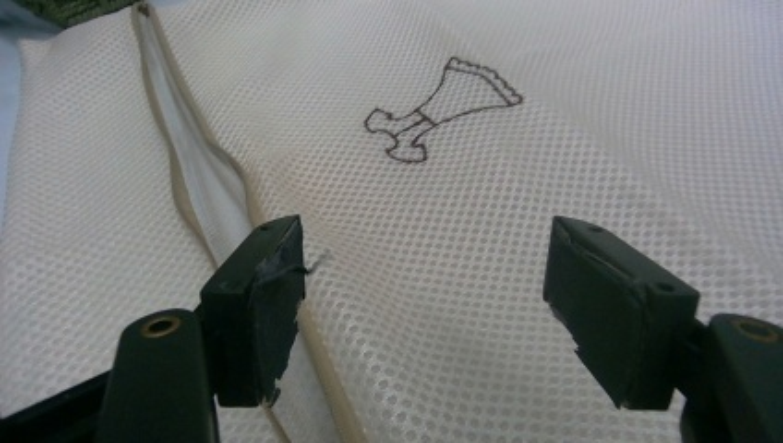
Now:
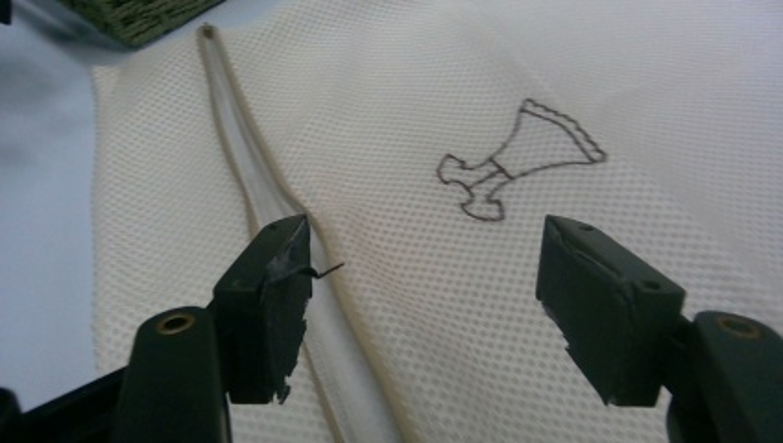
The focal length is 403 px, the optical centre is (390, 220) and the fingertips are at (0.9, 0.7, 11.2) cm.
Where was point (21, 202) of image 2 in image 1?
out of view
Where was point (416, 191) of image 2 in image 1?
[342, 139]
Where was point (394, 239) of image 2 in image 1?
[318, 181]
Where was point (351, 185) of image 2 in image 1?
[279, 137]
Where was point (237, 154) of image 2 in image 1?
[167, 115]
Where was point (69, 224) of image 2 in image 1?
out of view
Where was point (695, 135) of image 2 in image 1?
[607, 81]
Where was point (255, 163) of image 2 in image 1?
[185, 122]
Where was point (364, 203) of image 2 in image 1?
[291, 152]
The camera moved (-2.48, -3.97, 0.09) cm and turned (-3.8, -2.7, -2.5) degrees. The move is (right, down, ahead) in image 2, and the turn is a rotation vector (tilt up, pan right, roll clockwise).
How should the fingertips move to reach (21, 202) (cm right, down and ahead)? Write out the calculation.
Same point in image 1: out of view, so can't triangulate
Depth by eye ≈ 21.3 cm
Right of the camera ≈ -19.7 cm
Down from the camera ≈ -1.0 cm
Offset = (right, down, depth) - fingertips = (-19.7, -1.0, 21.3) - (0.9, 0.7, 11.2) = (-20.6, -1.7, 10.1) cm
Is that point where the fingertips would close? no
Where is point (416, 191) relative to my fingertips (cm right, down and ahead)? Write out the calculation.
Same point in image 1: (342, 139)
Lens distortion: small
With the camera's turn undone = (342, 139) rotated by (3.8, 2.7, 2.5) degrees = (365, 110)
Parallax in y = 110 - 191 = -81 px
Pixels from centre = 110 - 220 = -110 px
Depth = (focal length * move down - pixels from centre * move ahead) / parallax = (403 * (-3.97) - (-110) * 0.09) / (-81) = (-1599.91 - (-9.9)) / (-81) = -1590.01 / (-81) = 19.6 cm
Right of the camera = (x - centre x) * depth / focal length = (416 - 390) * 19.6 / 403 = 1.3 cm
Down from the camera = (y - centre y) * depth / focal length = (191 - 220) * 19.6 / 403 = -1.4 cm
Offset = (right, down, depth) - fingertips = (1.3, -1.4, 19.6) - (0.9, 0.7, 11.2) = (0.4, -2.1, 8.4) cm
Is that point where the fingertips would close? no
